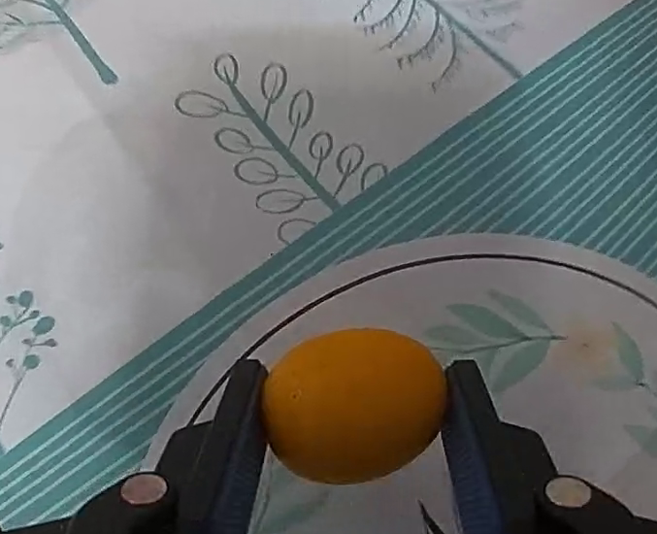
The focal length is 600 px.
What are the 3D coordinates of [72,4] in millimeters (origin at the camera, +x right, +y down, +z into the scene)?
(-104, -103, 207)

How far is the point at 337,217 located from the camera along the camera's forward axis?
0.576 ft

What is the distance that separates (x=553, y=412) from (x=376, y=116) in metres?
0.106

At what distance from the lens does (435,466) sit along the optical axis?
152mm

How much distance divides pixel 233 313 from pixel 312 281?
0.024 metres

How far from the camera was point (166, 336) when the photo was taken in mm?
165

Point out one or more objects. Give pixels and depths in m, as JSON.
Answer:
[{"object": "tablecloth", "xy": [154, 36], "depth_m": 0.200}, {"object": "oval orange fruit", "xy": [354, 407], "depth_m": 0.104}]

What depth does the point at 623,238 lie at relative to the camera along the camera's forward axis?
0.564ft

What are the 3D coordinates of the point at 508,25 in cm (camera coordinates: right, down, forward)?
(6.6, -8.8, 19.9)

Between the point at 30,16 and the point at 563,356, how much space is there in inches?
9.13

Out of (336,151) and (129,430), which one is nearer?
(129,430)

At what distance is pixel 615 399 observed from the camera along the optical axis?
156mm

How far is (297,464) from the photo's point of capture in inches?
4.25

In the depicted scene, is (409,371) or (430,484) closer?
(409,371)

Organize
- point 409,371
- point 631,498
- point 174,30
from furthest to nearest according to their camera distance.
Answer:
point 174,30, point 631,498, point 409,371

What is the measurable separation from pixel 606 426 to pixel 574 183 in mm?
76

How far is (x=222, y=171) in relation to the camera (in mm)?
181

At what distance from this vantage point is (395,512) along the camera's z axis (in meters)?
0.149
